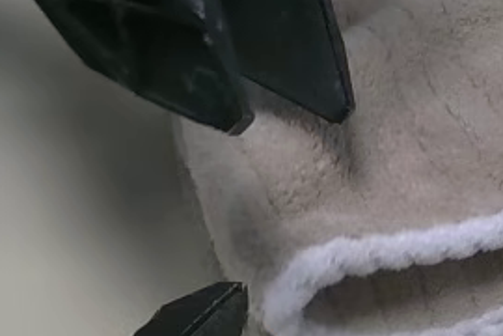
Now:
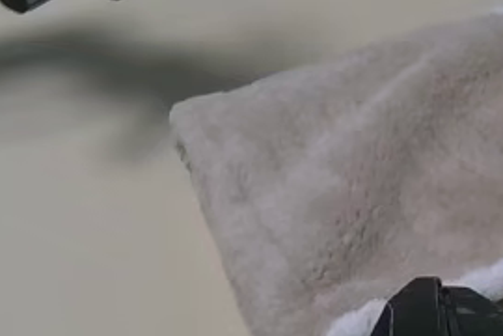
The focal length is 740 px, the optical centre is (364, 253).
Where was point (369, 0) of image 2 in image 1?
out of view
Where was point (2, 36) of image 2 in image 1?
out of view
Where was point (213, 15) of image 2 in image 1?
out of view
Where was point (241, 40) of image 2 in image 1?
out of view
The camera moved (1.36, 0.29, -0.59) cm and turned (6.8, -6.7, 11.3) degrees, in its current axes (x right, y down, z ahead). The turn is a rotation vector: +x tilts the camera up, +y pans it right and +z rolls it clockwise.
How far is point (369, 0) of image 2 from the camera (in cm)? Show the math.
Match in image 1: out of view, so can't triangulate
Depth: about 41.4 cm
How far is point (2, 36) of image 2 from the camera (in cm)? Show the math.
Match in image 1: out of view, so can't triangulate
Depth: about 38.2 cm
